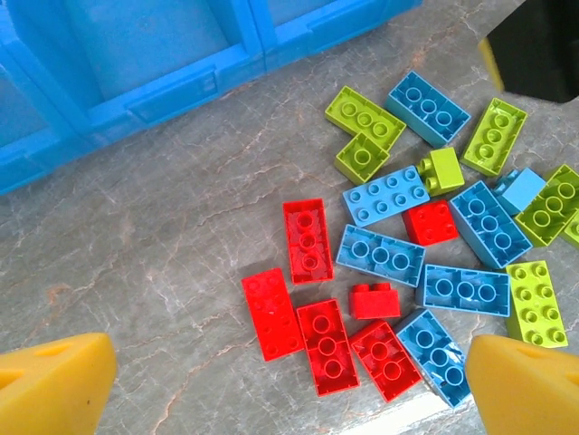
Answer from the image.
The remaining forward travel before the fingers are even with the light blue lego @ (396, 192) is 0.198 meters.
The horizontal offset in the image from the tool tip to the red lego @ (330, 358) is 0.031 meters right.
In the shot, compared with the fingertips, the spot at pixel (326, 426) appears lower.
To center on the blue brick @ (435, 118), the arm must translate right.
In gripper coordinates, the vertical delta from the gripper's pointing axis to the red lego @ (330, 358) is 0.135 meters down.
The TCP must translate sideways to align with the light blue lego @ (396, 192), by 0.085 meters right.
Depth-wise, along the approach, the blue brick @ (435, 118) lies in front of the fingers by 0.234 meters.
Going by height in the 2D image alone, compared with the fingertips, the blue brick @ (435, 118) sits higher.
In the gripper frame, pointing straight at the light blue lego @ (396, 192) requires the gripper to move down.
